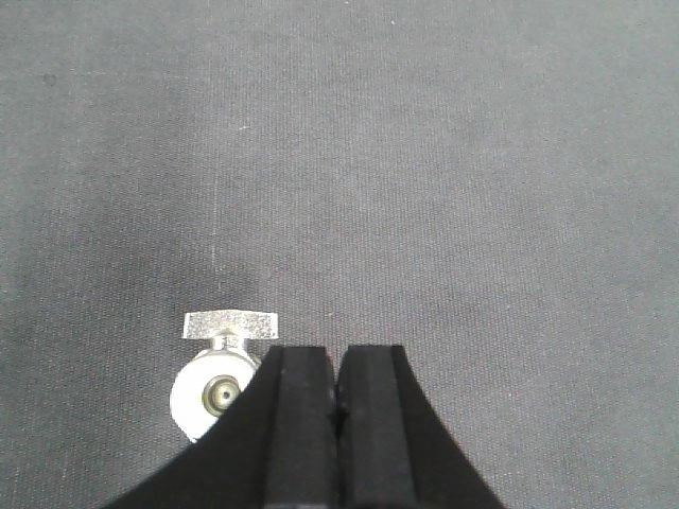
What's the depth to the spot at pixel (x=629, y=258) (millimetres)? 319 mm, roughly.
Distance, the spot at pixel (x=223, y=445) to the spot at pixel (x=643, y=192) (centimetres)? Estimated: 33.8 cm.
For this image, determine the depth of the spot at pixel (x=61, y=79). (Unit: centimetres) It's roughly 33.4 cm from the lens.
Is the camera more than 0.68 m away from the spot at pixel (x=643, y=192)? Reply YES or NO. NO
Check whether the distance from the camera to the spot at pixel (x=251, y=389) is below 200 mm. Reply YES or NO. YES
